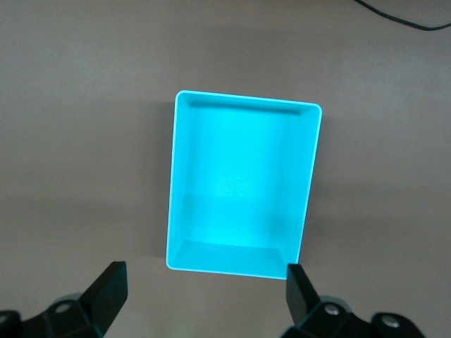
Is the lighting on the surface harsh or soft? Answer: Soft, with faint shadows
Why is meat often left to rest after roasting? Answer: Resting helps the meat keep more of its juices when it is carved.
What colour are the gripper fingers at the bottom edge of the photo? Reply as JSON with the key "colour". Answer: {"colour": "black"}
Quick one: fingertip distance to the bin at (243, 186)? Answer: Something like 16.0 inches.
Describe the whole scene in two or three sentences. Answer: An empty, bright blue rectangular container sits on a plain grey-brown surface, seen from above. Two black gripper fingers reach in from the bottom edge, and the right one overlaps the container's lower corner. A dark cable curves across the top right corner.
